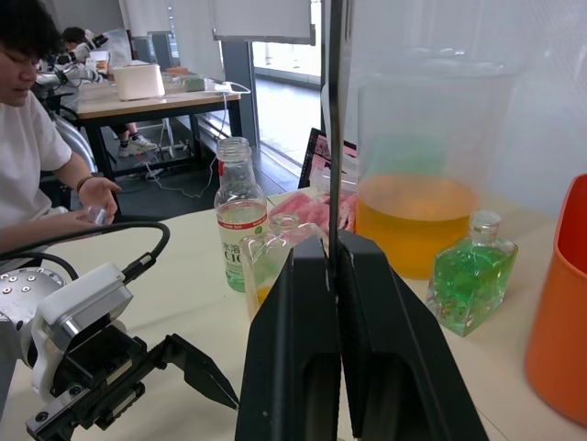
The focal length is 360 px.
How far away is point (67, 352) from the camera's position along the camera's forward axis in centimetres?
21.8

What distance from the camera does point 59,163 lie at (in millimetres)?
1096

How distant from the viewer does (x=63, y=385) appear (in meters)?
0.226

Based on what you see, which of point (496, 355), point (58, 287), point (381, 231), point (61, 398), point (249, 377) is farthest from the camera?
point (381, 231)

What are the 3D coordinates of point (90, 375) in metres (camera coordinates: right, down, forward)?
(-0.124, 0.096, 0.220)

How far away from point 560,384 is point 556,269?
103mm

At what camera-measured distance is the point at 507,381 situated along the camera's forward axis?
35.0cm

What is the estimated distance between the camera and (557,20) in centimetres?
63.0

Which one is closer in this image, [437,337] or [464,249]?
[437,337]

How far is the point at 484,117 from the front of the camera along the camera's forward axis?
0.419 m

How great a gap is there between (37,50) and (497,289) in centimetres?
102.3

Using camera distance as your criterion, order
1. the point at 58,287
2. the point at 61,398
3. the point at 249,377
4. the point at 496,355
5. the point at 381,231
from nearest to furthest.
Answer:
the point at 249,377 < the point at 61,398 < the point at 58,287 < the point at 496,355 < the point at 381,231

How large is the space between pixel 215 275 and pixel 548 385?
0.393 meters

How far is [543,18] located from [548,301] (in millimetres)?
605

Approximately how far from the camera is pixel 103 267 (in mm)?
226

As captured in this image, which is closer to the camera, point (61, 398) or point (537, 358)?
point (61, 398)

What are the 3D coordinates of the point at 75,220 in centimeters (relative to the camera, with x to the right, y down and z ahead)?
(-50.3, 0.2, 83.6)

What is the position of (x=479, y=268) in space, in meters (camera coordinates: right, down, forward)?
(0.197, 0.052, 0.378)

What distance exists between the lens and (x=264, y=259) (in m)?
0.350

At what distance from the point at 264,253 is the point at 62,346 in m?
0.181

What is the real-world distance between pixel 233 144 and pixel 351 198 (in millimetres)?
252

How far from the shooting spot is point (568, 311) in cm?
27.6

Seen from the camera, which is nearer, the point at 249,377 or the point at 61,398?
the point at 249,377
